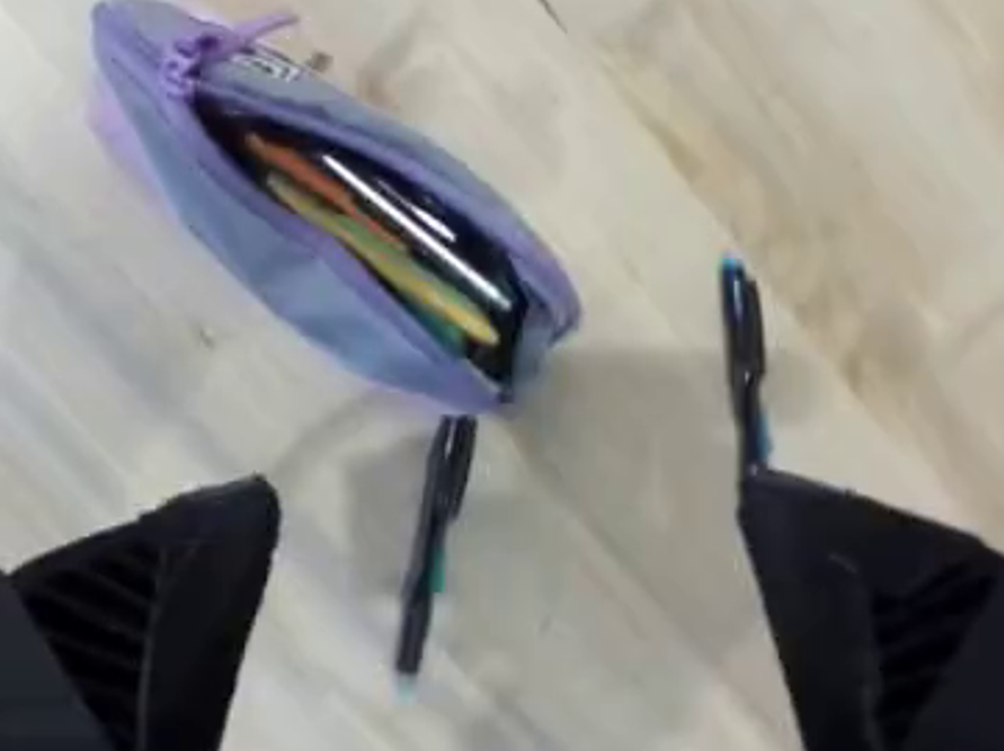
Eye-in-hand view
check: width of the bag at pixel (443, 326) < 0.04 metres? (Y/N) N
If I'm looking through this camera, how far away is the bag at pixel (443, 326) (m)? Close to 0.406 metres.
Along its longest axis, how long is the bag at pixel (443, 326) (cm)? About 20.9 centimetres.
